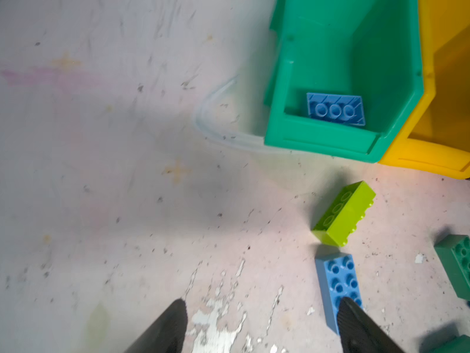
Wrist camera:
Operator: Which way, left or right, should you tell someone standing in front of the camera and facing it to turn so the blue lego at pixel [333, 266] is straight ahead?
Robot: left
Operator: If the right side of the image is trimmed away right up to the gripper, is the blue lego at pixel [333, 266] removed?
Robot: yes
Operator: After turning the picture upside down, would the blue brick at pixel [335, 108] end up nearer the bottom edge than the blue lego at pixel [333, 266]?
Robot: yes
